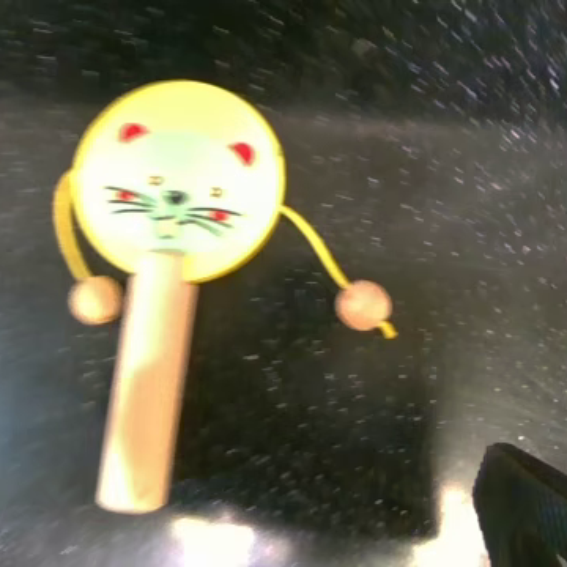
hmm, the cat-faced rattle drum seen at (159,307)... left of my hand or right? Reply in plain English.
I'd say left.

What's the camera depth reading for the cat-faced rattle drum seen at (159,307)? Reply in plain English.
Depth: 118mm.

